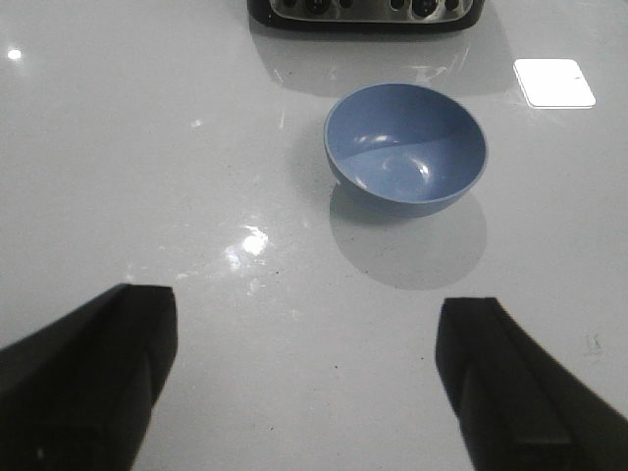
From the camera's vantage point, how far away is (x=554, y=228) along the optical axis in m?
0.421

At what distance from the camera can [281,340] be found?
1.157 feet

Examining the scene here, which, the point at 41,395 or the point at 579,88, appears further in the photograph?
the point at 579,88

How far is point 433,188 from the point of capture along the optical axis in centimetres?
42.9

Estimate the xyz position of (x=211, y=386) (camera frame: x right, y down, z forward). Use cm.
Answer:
(-7.1, 11.8, 33.2)

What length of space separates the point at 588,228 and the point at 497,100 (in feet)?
0.545

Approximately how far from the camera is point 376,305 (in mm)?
372

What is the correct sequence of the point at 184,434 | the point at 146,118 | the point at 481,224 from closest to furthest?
the point at 184,434 → the point at 481,224 → the point at 146,118

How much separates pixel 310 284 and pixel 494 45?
1.244 feet

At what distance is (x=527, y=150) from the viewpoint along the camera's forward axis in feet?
1.553

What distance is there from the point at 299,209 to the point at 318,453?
0.193 m

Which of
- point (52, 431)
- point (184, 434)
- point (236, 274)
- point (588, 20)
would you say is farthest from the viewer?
point (588, 20)

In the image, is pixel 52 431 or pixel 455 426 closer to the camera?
pixel 52 431

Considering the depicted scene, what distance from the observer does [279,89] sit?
50.8cm

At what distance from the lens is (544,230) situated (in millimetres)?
420

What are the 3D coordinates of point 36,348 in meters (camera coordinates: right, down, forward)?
(-0.046, 0.022, 0.079)

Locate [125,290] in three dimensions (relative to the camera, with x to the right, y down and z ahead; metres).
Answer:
(-0.041, 0.017, 0.104)

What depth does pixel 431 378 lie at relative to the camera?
341mm

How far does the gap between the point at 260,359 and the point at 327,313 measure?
60 millimetres

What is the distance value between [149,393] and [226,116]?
41.5cm

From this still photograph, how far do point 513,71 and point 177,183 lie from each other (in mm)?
386

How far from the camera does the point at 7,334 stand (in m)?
0.347

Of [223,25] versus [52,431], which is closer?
[52,431]
